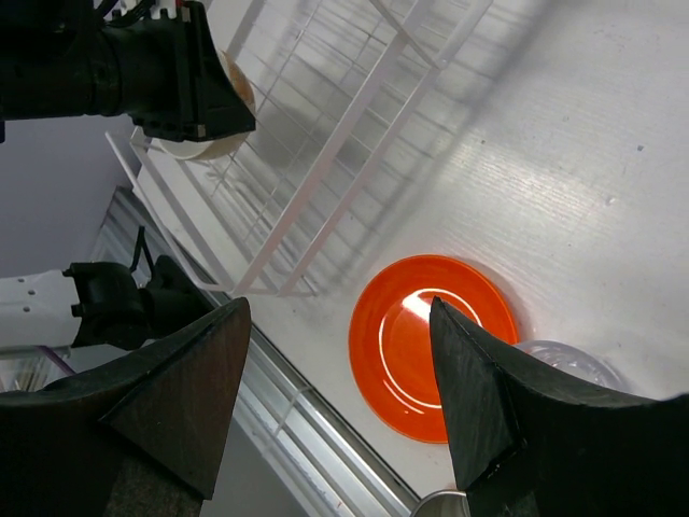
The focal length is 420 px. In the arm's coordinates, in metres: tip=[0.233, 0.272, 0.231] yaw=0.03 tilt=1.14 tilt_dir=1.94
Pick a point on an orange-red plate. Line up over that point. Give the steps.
Orange-red plate: pixel (391, 358)
Going straight down, the gripper lands at: (509, 315)
Gap right in the picture ≈ -0.106 m
Gap up in the picture ≈ -0.036 m
Picture right, in the arm's axes = (cos(yaw), sin(yaw)) = (cos(0.03), sin(0.03)) = (1.000, 0.030)
Picture up, in the arm's axes = (-sin(yaw), cos(yaw)) = (-0.030, 1.000)
Move = gap right × picture right + gap up × picture up = -0.106 × (1.000, 0.030) + (-0.036) × (-0.030, 1.000) = (-0.105, -0.039) m
Goal = tip + move = (0.233, 0.272) + (-0.105, -0.039) = (0.128, 0.233) m
Length of the move = √((-0.105)² + (-0.039)²) = 0.112 m
Lined up before the move (within 0.02 m)? 0.112 ≥ 0.02, so no
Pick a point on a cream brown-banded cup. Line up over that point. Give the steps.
Cream brown-banded cup: pixel (185, 150)
Going straight down, the gripper lands at: (509, 315)
Gap right in the picture ≈ -0.267 m
Gap up in the picture ≈ 0.160 m
Picture right, in the arm's axes = (cos(yaw), sin(yaw)) = (cos(0.03), sin(0.03)) = (1.000, 0.030)
Picture up, in the arm's axes = (-sin(yaw), cos(yaw)) = (-0.030, 1.000)
Move = gap right × picture right + gap up × picture up = -0.267 × (1.000, 0.030) + 0.160 × (-0.030, 1.000) = (-0.272, 0.152) m
Goal = tip + move = (0.233, 0.272) + (-0.272, 0.152) = (-0.039, 0.424) m
Length of the move = √((-0.272)² + 0.152²) = 0.312 m
Lined up before the move (within 0.02 m)? 0.312 ≥ 0.02, so no
